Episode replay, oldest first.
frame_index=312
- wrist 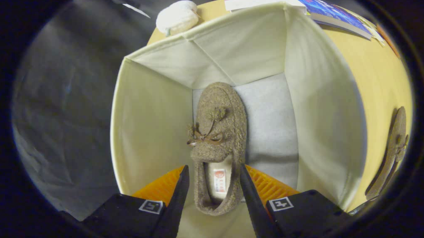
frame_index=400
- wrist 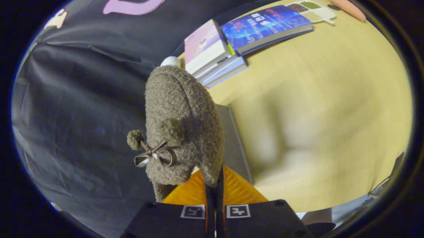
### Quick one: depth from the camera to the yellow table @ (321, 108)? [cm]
23.3

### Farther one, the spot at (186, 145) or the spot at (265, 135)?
spot at (265, 135)

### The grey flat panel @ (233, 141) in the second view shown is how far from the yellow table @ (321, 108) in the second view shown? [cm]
23.3

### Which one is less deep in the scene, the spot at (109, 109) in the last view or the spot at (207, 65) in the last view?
spot at (207, 65) in the last view

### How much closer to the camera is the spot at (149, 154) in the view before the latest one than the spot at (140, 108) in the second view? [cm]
60.1

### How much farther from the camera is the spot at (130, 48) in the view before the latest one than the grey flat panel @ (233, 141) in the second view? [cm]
13.4

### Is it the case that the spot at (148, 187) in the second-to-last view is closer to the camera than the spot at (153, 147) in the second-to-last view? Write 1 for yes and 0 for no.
1

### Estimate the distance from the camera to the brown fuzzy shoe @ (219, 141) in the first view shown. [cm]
16.2

